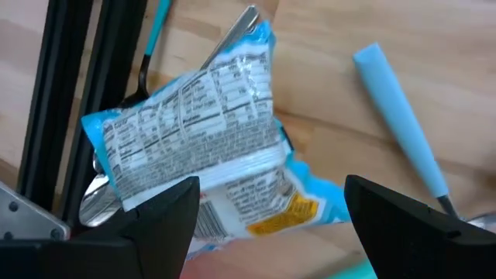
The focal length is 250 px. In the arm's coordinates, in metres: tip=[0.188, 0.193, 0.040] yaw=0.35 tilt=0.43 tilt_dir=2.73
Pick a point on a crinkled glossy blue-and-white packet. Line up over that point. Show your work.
Crinkled glossy blue-and-white packet: pixel (201, 147)
Where the gripper would land: (276, 183)
Offset right in the image: about -0.036 m
Offset up in the image: about 0.016 m
Image right, in the arm's axes = (cos(yaw), sin(yaw)) = (cos(0.35), sin(0.35)) = (0.939, 0.343)
Image up, in the arm's axes = (-sin(yaw), cos(yaw)) = (-0.343, 0.939)
Move = offset right * image right + offset up * image up = -0.036 * (0.939, 0.343) + 0.016 * (-0.343, 0.939) = (-0.039, 0.003) m
Goal = tip + move = (0.188, 0.193) + (-0.039, 0.003) = (0.149, 0.196) m
Length of the move = sqrt((-0.039)^2 + 0.003^2) = 0.039 m
Already lined up (within 0.02 m)? 0.039 >= 0.02, so no
